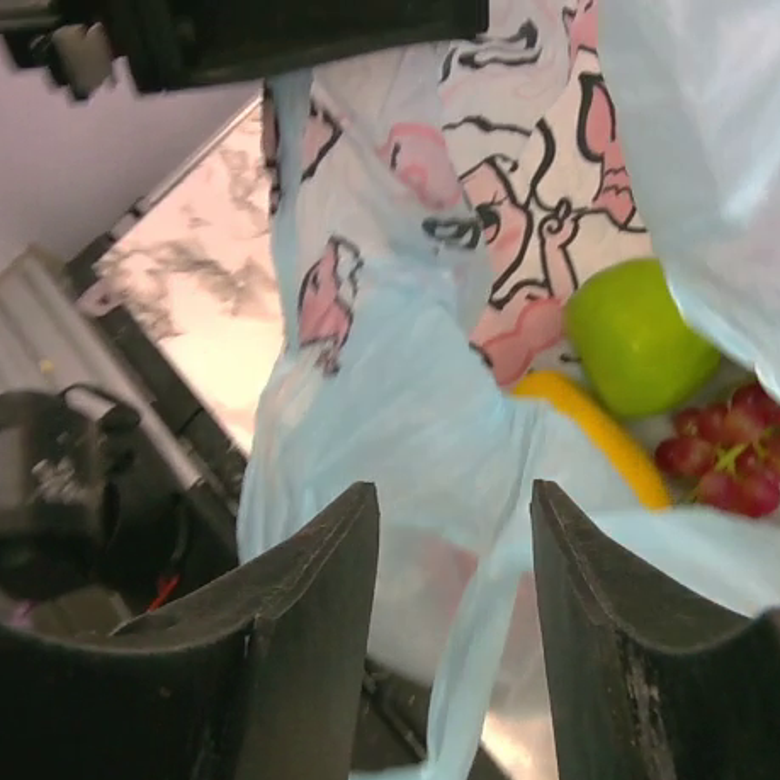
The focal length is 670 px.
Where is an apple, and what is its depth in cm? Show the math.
Location: (643, 361)
Opposite edges: (594, 277), (677, 403)
Size in the image = sqrt((677 - 594)**2 + (403 - 277)**2) = 151 px
Physical size ~ 7.3 cm
Depth = focal length * physical size / size in the image = 670 * 7.3 / 151 = 32.4 cm
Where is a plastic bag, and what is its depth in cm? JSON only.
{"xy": [432, 177], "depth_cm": 19.9}
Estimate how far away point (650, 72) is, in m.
0.109
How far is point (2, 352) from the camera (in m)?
0.507
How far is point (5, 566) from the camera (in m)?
0.293
